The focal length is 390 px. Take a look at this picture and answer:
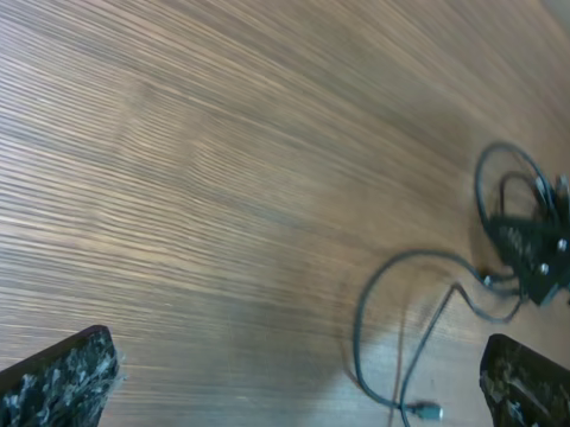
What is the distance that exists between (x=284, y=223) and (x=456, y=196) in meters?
0.180

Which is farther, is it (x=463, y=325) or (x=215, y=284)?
(x=463, y=325)

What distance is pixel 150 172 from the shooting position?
8.35 inches

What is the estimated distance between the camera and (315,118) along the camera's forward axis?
26.5cm

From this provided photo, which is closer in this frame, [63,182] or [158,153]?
[63,182]

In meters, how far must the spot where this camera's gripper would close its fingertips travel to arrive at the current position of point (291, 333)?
0.168

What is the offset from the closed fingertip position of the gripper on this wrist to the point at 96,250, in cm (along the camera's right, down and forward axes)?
(-9.9, -1.5, 10.4)

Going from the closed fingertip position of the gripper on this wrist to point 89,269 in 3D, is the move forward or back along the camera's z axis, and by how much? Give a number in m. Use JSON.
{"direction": "forward", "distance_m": 0.103}

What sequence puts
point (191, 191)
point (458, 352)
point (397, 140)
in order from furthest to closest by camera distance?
point (458, 352) > point (397, 140) > point (191, 191)

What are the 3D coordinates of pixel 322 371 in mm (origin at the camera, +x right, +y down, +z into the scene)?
(26, 111, 269)

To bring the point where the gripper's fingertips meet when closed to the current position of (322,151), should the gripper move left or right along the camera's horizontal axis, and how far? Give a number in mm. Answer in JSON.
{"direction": "right", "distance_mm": 23}

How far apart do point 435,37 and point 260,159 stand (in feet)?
0.670

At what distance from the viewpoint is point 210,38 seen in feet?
0.749

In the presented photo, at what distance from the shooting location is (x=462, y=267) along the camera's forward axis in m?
0.345

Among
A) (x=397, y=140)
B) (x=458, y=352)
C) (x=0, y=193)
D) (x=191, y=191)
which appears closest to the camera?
(x=0, y=193)

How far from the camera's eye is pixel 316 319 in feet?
0.873

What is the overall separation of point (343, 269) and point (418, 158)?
0.117m

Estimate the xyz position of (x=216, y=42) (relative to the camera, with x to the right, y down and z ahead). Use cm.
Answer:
(-4.0, -10.2, 23.0)

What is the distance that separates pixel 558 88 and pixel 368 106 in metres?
0.303

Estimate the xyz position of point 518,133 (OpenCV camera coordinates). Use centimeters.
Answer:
(24.6, -8.4, 39.1)

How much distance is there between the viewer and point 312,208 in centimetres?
26.4

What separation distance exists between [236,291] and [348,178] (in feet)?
0.372

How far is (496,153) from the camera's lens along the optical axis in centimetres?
37.2

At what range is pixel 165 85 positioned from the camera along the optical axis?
21.6cm

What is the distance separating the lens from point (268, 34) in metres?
0.247

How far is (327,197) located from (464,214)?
157 mm

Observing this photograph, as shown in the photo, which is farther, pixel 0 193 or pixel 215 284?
pixel 215 284
